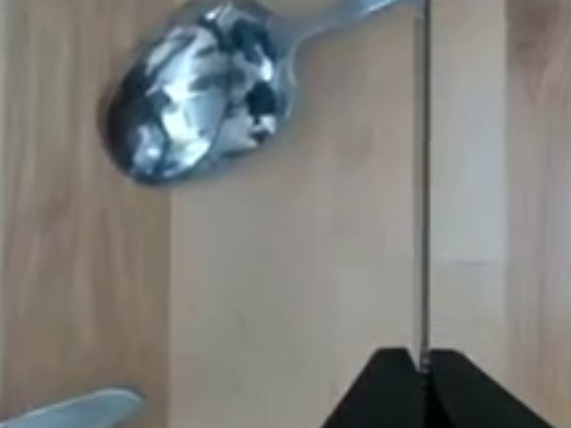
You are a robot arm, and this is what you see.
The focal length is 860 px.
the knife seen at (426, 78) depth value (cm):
22.3
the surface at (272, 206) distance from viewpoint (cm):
22.7
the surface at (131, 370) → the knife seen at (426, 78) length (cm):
10.8
